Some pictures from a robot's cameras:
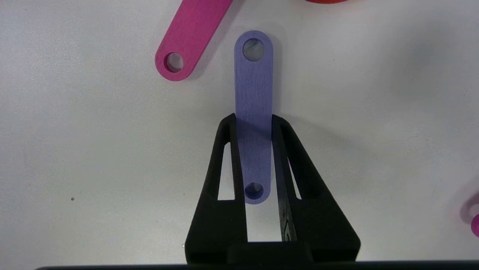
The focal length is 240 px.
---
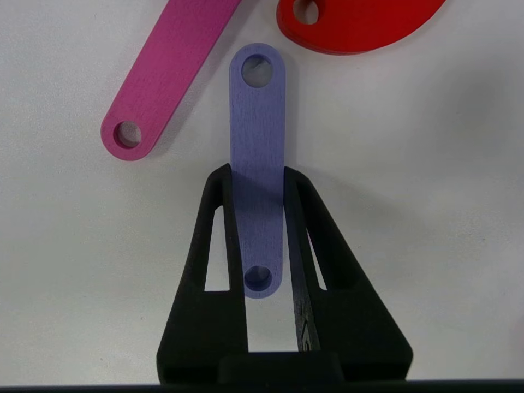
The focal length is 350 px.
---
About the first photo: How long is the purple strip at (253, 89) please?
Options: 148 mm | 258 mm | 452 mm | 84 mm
84 mm
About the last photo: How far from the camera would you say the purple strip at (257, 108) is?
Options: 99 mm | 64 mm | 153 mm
99 mm
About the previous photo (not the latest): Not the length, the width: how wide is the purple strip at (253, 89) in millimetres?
16 mm
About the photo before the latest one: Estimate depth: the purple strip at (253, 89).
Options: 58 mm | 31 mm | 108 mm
108 mm
